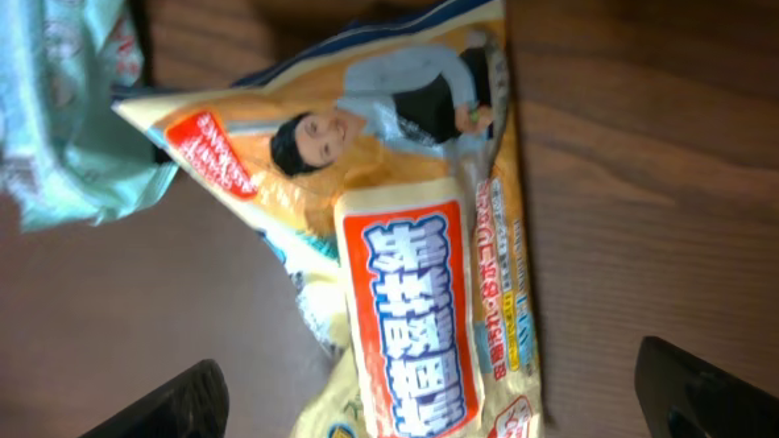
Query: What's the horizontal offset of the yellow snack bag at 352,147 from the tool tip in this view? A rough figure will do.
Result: left by 2 cm
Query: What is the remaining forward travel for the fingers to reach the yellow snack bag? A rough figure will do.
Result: 5 cm
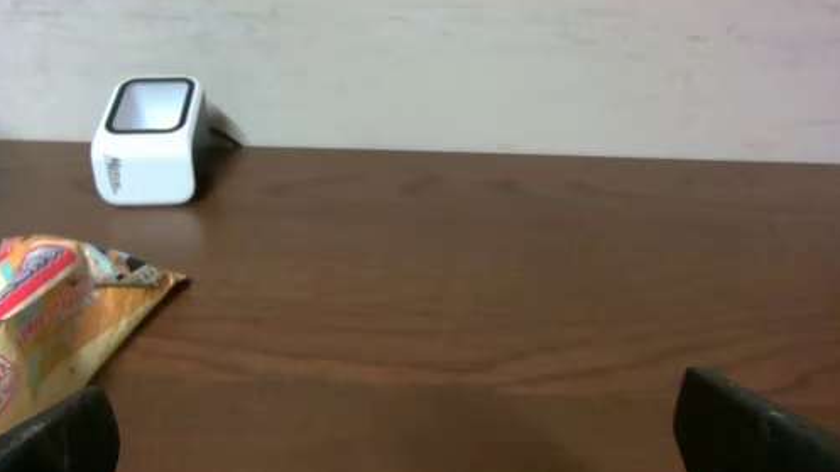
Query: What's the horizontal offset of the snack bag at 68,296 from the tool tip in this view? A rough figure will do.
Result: left by 18 cm
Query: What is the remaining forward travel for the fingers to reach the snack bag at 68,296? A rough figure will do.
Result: 19 cm
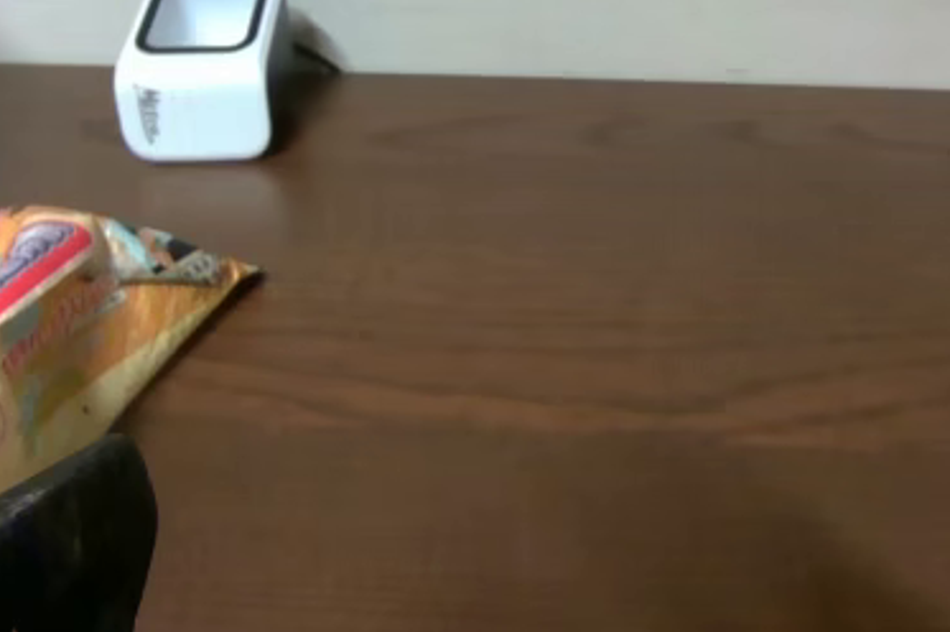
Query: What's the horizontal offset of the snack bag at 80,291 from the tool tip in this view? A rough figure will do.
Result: left by 18 cm
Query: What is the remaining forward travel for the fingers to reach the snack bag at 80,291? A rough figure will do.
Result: 19 cm
